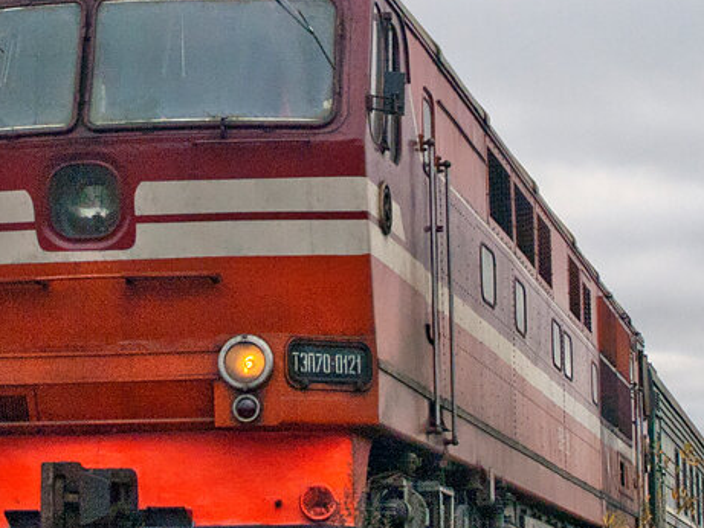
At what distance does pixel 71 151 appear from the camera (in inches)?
313

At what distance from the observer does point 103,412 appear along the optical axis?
25.5 ft

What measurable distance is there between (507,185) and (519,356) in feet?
3.77

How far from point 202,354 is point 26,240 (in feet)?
3.36

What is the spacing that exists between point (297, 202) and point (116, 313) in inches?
38.7

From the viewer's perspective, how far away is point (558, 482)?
12302mm

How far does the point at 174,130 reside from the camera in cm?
791

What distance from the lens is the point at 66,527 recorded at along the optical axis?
7.34m

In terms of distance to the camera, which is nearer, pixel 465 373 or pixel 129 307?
pixel 129 307

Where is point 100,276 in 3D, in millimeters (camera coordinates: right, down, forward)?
(-1175, 60, 7832)

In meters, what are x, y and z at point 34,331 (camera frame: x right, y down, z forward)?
(-1.49, 0.32, 7.89)

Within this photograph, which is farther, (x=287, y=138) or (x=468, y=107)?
(x=468, y=107)

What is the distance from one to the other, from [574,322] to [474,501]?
448cm

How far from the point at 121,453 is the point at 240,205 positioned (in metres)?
1.27

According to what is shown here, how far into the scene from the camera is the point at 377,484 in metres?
8.15

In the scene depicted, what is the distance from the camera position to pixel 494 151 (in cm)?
1102

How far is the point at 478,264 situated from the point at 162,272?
9.26ft

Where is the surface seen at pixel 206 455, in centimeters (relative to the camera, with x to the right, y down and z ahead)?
(-66, 87, 764)

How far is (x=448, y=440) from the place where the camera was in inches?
347

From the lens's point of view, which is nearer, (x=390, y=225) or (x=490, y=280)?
(x=390, y=225)

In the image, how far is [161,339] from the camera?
25.4 ft
